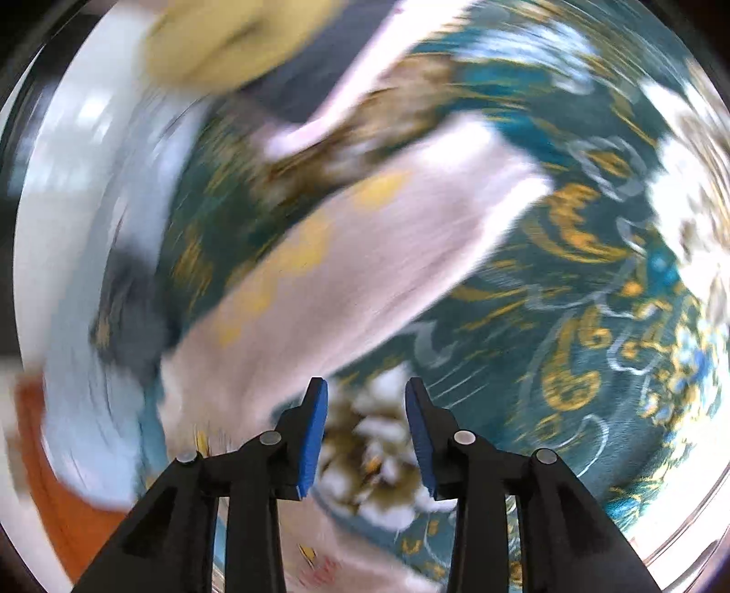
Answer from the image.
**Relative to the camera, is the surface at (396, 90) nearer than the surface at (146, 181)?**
yes

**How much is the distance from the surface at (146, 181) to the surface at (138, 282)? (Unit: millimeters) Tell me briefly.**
Straight-line distance, the surface at (146, 181) to the surface at (138, 282): 188 mm.

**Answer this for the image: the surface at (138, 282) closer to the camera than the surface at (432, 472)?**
no

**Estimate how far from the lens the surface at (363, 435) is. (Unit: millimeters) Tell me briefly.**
Along the camera's viewing axis, the surface at (363, 435) is 210 mm out.

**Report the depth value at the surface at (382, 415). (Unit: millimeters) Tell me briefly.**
In this image, the depth of the surface at (382, 415) is roughly 201 mm.

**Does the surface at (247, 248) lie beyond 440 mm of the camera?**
no

